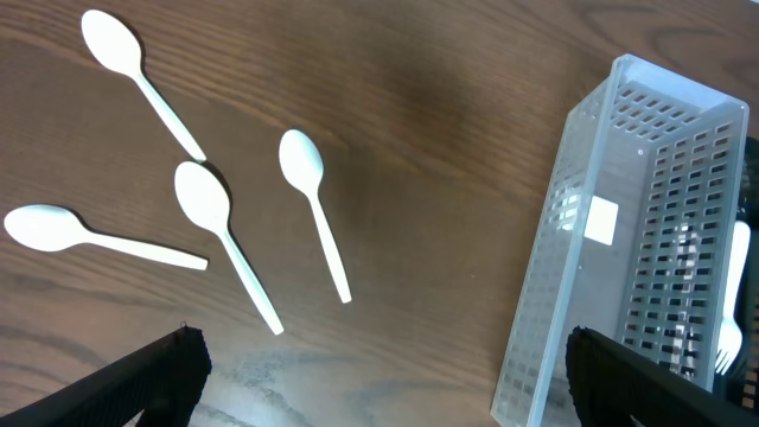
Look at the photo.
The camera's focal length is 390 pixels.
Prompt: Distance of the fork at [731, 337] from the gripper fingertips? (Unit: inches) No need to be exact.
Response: 18 inches

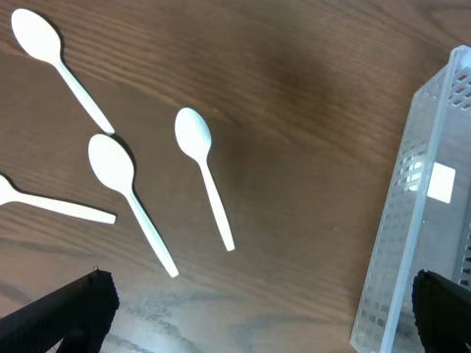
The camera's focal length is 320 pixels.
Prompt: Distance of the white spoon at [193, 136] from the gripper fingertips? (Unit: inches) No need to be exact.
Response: 11 inches

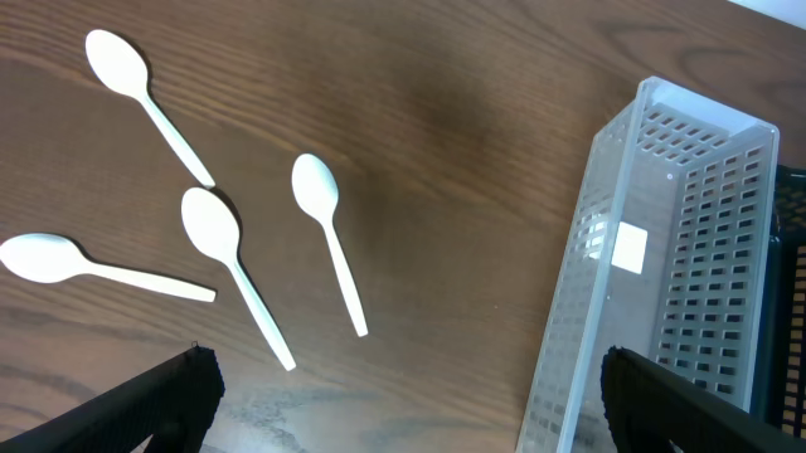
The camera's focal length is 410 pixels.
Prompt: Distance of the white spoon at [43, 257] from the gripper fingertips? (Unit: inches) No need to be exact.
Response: 14 inches

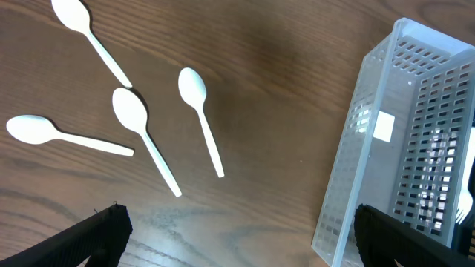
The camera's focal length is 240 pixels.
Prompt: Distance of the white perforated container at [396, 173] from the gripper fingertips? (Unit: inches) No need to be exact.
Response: 15 inches

